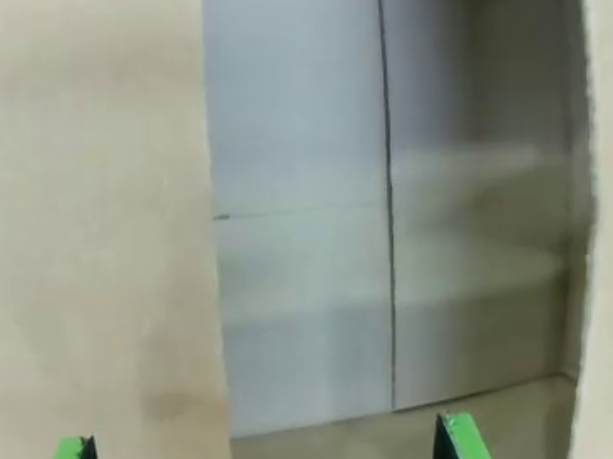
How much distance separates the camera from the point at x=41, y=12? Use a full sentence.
The point at x=41, y=12 has a depth from the camera of 5.6 in.
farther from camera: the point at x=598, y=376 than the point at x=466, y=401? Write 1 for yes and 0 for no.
0
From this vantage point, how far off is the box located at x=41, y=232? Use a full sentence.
The camera sees the box located at x=41, y=232 at a depth of 6.1 in.
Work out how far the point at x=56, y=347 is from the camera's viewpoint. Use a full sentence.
In camera coordinates, the point at x=56, y=347 has a depth of 6.3 in.
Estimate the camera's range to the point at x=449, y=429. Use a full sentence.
The camera is separated from the point at x=449, y=429 by 5.0 in.
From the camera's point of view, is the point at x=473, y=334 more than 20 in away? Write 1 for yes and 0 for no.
0
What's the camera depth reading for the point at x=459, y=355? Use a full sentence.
The photo places the point at x=459, y=355 at a depth of 14.0 in.
